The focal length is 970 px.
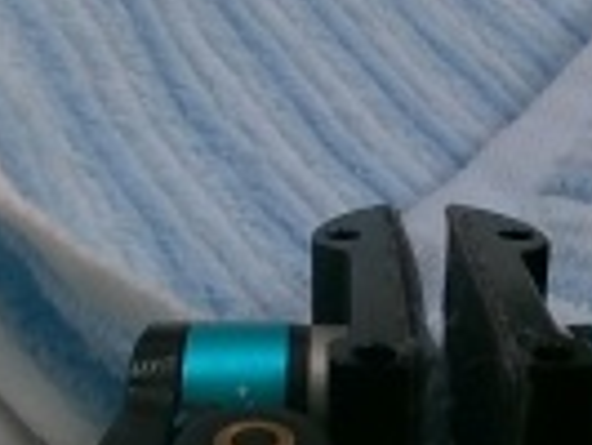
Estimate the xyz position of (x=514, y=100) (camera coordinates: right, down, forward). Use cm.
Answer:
(4.1, -2.3, 18.2)

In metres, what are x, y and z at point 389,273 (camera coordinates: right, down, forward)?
(0.009, 0.005, 0.090)

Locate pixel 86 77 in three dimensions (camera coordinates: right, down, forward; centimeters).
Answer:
(-3.1, -2.1, 14.4)

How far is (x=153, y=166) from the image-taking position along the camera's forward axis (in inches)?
5.38

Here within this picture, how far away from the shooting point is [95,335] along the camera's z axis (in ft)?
0.331

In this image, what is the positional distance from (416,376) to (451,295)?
0.021 meters

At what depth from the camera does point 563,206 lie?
14.7 cm

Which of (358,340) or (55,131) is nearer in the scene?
(358,340)

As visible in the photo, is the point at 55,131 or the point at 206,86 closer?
the point at 55,131

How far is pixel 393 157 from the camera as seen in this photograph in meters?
0.162

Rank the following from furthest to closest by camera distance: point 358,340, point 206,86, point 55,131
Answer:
1. point 206,86
2. point 55,131
3. point 358,340

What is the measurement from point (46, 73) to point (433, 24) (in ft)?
0.266

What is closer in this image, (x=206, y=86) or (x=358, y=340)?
(x=358, y=340)

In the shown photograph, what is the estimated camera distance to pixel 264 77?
0.540ft

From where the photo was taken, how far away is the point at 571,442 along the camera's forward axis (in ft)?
0.251

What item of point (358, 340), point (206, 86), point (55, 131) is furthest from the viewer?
point (206, 86)

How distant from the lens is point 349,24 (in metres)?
0.180

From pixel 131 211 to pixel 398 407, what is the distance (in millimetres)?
60

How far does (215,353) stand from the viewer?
0.082 metres

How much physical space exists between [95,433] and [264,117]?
0.070 meters

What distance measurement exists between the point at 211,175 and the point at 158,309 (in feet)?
0.150

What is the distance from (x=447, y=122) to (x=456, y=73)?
14 millimetres

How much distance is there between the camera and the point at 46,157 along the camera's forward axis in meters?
0.124
